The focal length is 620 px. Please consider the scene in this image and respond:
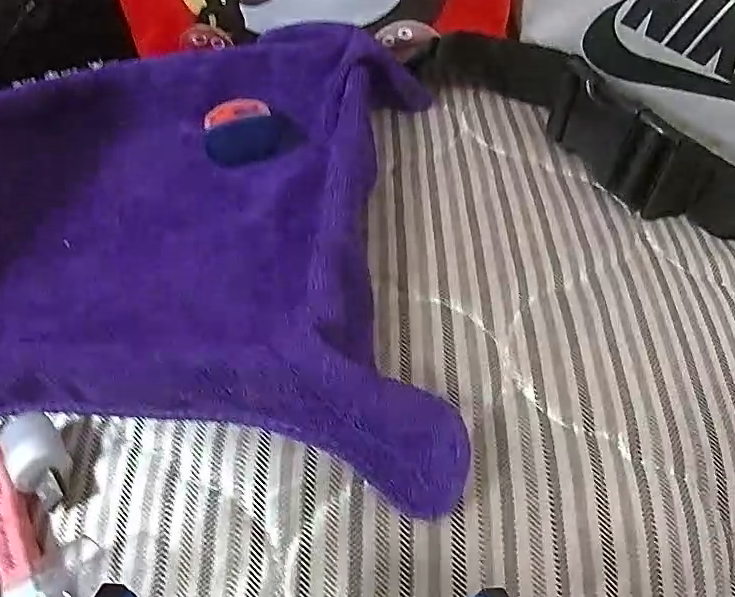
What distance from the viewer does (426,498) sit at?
17.5cm

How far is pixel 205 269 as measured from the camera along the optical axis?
0.248 meters

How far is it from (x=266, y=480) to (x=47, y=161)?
0.806ft

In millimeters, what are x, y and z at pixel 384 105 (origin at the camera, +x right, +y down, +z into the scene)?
(11, -106, 325)

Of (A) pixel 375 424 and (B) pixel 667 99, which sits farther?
(B) pixel 667 99

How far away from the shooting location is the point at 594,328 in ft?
0.740

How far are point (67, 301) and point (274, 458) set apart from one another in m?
0.123

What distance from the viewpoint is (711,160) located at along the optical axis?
244 mm

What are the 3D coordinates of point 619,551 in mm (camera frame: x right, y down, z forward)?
(81, 75, 169)

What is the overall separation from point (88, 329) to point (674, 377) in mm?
231

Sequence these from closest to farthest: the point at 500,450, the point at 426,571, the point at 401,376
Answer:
1. the point at 426,571
2. the point at 500,450
3. the point at 401,376

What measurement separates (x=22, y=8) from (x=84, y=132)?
0.362 ft

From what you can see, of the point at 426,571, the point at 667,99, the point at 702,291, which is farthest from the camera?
the point at 667,99

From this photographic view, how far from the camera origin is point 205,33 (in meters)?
0.334

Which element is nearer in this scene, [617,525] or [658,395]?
[617,525]

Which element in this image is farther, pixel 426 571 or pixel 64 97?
pixel 64 97

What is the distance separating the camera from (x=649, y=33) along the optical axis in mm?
271

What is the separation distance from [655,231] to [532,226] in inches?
2.37

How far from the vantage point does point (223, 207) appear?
0.273 meters

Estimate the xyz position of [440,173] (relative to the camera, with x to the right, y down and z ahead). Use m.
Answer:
(0.035, -0.061, 0.289)

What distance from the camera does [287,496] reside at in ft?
0.612

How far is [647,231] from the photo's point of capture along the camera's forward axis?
10.35 inches
